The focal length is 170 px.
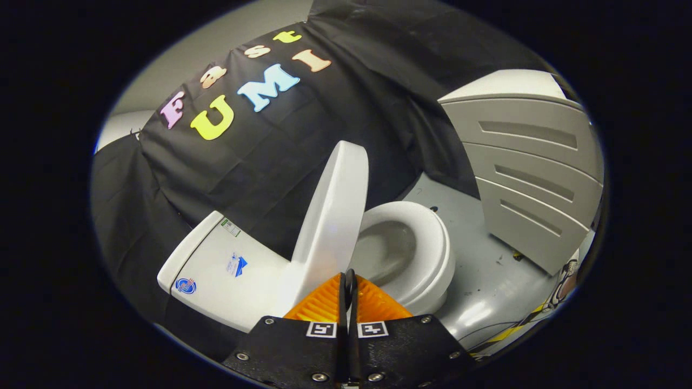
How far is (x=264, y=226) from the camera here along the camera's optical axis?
1.035 metres

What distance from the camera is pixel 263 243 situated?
3.464 ft

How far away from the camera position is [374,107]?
1.053 meters

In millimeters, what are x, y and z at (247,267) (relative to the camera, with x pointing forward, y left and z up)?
(379, 286, -224)

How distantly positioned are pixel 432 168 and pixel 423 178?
0.183 meters

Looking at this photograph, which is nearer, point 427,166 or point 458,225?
point 458,225

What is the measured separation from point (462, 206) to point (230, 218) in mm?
1425

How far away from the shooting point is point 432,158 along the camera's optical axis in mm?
1085

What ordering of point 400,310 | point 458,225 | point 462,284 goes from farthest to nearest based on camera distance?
point 458,225 > point 462,284 > point 400,310

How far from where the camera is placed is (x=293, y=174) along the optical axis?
1.022m

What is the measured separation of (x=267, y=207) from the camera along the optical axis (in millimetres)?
1021

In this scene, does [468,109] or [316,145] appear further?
[316,145]

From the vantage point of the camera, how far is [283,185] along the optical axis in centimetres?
102.0

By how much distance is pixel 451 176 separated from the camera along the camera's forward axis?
40.41 inches

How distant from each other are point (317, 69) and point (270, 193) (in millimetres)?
1053

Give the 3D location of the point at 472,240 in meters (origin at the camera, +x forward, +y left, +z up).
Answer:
(0.610, -0.541, -0.222)

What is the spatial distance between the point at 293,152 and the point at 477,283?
1.205 m

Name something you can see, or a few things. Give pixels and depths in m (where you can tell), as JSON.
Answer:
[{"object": "open seat", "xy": [432, 249]}, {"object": "pale slatted cabinet", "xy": [530, 178]}, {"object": "grey floor", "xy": [486, 281]}, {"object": "black cloth wall", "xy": [161, 178]}, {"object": "tank", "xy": [217, 270], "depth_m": 0.288}, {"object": "toilet lid", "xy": [332, 216]}]
